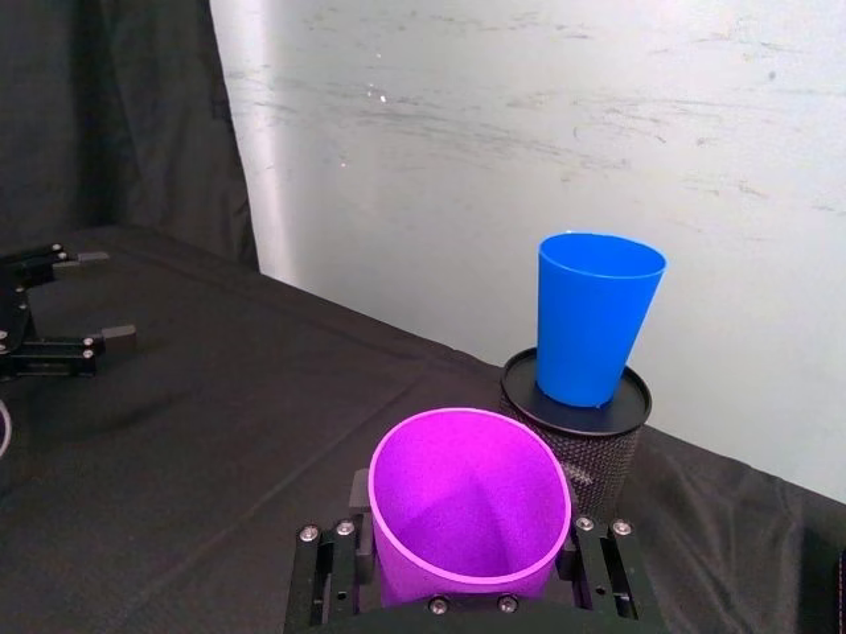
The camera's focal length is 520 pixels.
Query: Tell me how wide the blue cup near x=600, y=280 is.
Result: 5 centimetres
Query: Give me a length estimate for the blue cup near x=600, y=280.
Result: 10 centimetres
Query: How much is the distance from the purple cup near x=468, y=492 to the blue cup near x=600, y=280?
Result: 12 centimetres
